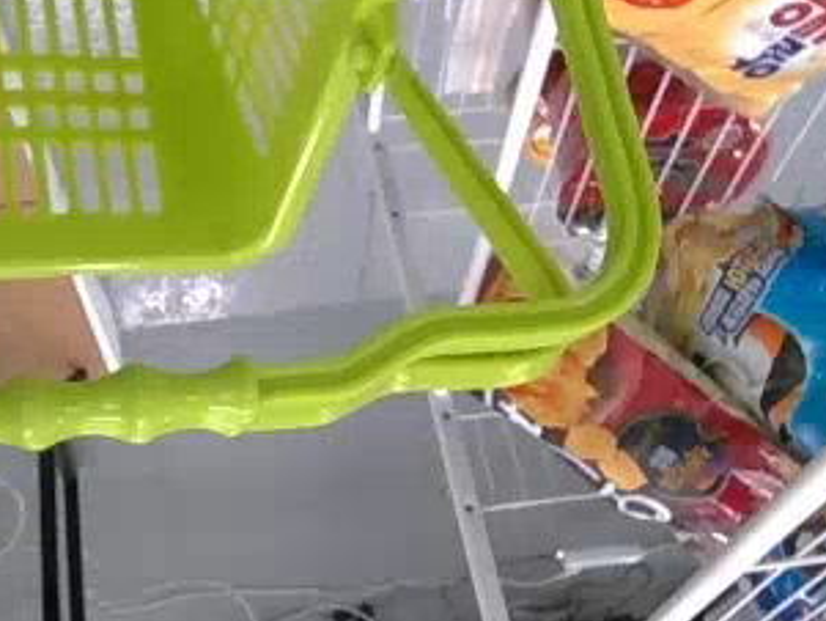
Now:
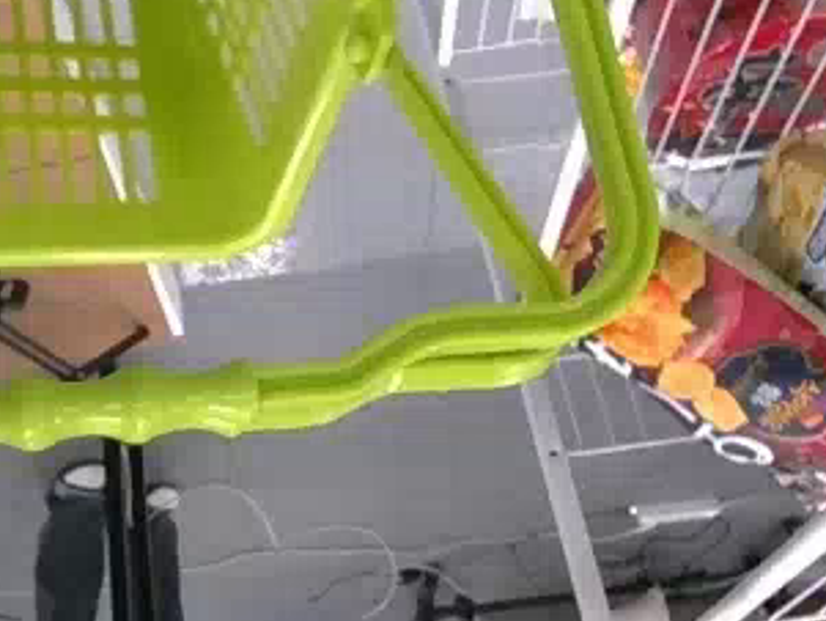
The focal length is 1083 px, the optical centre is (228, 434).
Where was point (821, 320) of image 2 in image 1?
[713, 389]
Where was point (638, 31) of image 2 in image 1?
[548, 112]
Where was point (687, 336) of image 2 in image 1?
[591, 401]
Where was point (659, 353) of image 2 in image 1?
[566, 416]
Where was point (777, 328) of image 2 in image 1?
[673, 396]
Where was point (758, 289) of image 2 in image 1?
[656, 359]
